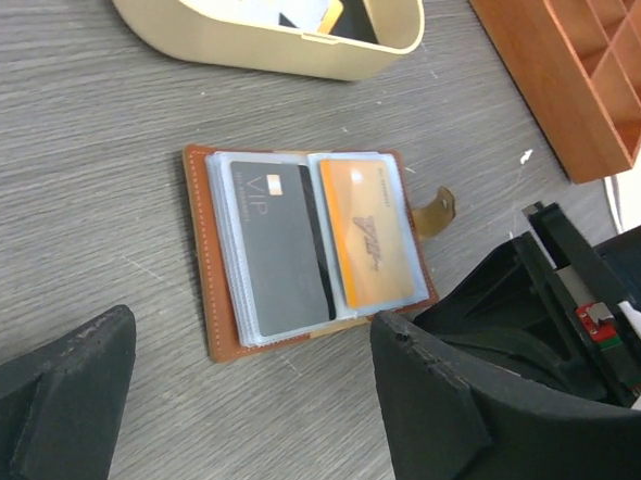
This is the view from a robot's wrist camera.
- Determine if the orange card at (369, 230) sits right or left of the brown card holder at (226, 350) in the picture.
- right
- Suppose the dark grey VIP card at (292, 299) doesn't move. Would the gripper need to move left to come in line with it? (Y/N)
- N
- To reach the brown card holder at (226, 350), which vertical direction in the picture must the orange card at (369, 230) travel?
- down
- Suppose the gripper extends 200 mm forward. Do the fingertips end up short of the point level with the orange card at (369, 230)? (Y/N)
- N
